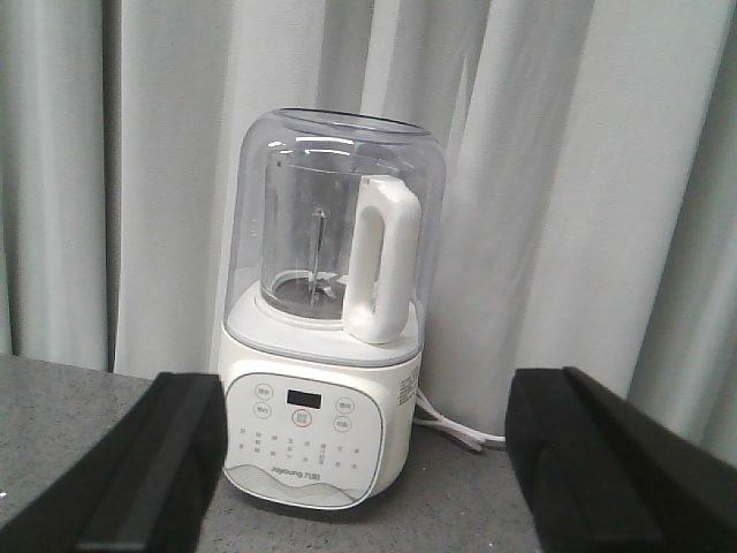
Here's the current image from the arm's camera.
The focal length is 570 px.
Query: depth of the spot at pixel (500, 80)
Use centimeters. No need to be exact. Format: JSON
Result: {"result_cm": 59}
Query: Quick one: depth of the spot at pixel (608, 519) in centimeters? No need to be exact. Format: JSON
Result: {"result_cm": 7}
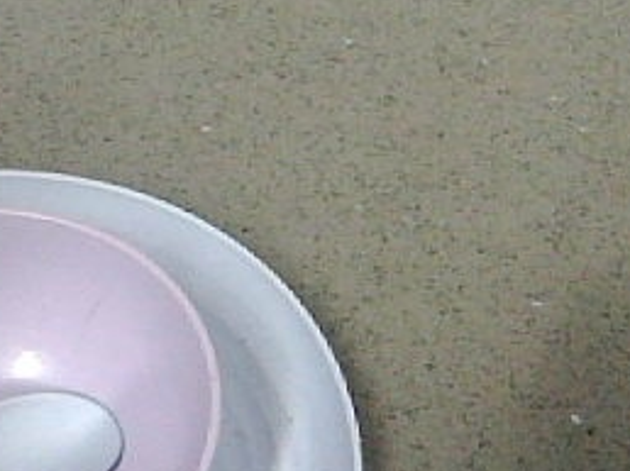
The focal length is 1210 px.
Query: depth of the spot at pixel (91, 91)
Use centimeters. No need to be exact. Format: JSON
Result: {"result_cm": 49}
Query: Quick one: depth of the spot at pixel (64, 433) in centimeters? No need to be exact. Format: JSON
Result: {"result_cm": 37}
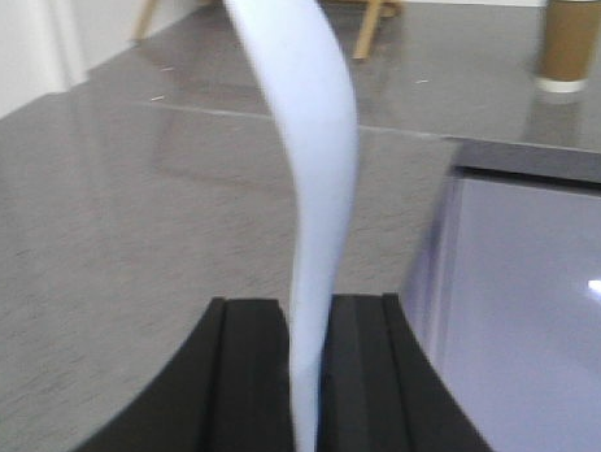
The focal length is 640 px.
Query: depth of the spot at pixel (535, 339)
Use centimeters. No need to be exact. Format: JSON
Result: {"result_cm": 80}
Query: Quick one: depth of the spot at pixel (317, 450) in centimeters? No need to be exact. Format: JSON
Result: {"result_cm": 10}
